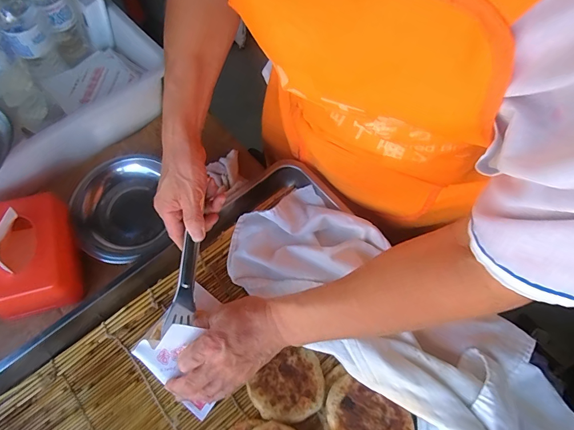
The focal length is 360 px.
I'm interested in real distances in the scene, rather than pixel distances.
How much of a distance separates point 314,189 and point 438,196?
165 mm

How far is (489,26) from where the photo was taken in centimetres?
16.8

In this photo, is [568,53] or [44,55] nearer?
[568,53]

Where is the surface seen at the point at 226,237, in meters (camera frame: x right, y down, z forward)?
(-0.094, 0.034, 0.533)

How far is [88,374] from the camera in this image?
1.458 ft

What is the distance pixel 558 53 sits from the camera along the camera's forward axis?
0.533 ft

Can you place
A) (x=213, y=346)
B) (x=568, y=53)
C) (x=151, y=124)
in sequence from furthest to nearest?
(x=151, y=124), (x=213, y=346), (x=568, y=53)

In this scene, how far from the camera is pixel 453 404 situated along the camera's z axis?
392mm

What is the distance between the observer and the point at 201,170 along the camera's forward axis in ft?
1.386

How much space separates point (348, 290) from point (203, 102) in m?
0.278

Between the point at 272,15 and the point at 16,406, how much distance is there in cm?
53.2

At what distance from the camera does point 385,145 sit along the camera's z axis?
372 mm

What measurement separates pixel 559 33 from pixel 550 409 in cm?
47.5

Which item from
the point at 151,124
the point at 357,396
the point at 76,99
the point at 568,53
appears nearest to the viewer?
the point at 568,53

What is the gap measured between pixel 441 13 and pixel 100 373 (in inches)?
20.27

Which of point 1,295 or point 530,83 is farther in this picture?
point 1,295

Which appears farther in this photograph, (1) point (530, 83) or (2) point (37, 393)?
(2) point (37, 393)

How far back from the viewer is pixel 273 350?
42.2 centimetres

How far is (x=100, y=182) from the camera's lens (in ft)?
1.721

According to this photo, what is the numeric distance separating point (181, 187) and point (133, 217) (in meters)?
0.175

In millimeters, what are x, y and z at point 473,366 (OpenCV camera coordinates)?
(201, 166, 417)

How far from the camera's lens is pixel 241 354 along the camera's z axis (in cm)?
40.3

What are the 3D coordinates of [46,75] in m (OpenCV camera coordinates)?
(-0.402, -0.233, 0.555)
